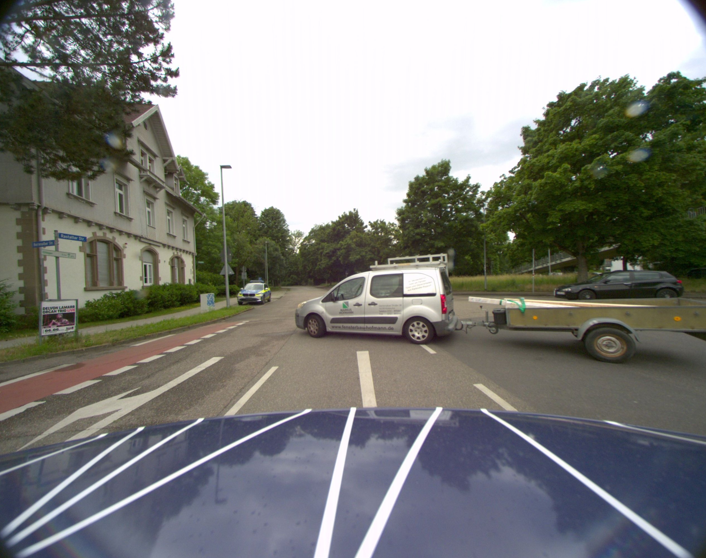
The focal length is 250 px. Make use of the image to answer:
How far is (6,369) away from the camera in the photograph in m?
5.54

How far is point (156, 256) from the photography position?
1866 centimetres

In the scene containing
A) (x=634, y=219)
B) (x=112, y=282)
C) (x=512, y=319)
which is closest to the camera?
(x=512, y=319)

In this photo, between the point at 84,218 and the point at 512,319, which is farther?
the point at 84,218

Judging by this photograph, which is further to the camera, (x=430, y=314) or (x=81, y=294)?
(x=81, y=294)

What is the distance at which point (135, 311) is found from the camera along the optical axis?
12.2m

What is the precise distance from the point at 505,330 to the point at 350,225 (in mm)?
40161

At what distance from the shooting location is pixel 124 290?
48.6ft

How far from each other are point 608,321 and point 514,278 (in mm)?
26604

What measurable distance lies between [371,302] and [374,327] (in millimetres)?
563

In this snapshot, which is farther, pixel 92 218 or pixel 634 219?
pixel 634 219

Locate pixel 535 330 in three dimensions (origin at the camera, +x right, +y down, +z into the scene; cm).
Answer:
(334, 94, 462)

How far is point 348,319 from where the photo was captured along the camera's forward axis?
20.0 feet

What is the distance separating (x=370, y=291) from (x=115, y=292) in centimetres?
1596

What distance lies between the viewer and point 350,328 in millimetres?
6071

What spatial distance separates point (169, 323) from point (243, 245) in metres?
28.6

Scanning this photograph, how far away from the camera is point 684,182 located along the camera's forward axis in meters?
14.1

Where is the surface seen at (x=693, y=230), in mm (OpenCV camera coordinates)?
(18703, -2626, 13898)

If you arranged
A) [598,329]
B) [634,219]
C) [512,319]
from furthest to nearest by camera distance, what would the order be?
1. [634,219]
2. [512,319]
3. [598,329]

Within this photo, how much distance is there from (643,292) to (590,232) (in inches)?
265

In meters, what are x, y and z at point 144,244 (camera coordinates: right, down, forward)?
(-14.04, -2.32, 17.22)

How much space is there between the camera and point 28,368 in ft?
19.0

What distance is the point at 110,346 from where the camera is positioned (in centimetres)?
716
